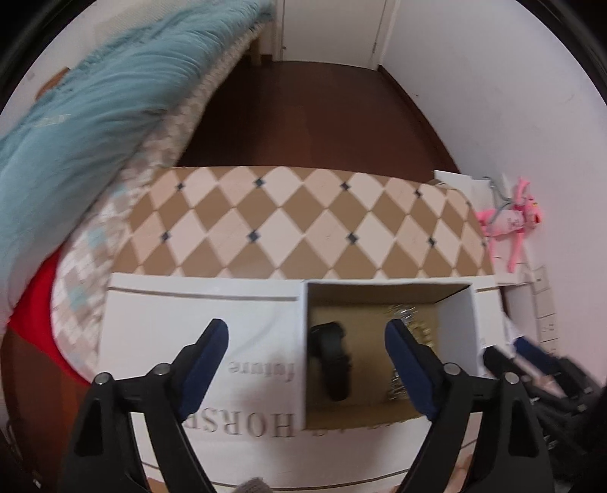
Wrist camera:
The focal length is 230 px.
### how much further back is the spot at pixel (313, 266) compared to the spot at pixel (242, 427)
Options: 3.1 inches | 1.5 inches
3.1 inches

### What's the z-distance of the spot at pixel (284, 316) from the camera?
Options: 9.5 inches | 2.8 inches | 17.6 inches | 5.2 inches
9.5 inches

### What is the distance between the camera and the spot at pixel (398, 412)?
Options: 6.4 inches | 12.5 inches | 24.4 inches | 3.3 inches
6.4 inches

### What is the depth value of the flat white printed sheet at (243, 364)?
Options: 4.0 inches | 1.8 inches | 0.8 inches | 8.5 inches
8.5 inches

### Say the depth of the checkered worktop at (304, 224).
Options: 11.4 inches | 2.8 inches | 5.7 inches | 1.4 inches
11.4 inches

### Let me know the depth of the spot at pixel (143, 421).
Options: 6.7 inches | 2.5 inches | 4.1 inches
6.7 inches

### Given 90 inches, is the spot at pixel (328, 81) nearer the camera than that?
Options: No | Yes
Yes

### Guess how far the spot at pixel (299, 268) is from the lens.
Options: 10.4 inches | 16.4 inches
10.4 inches

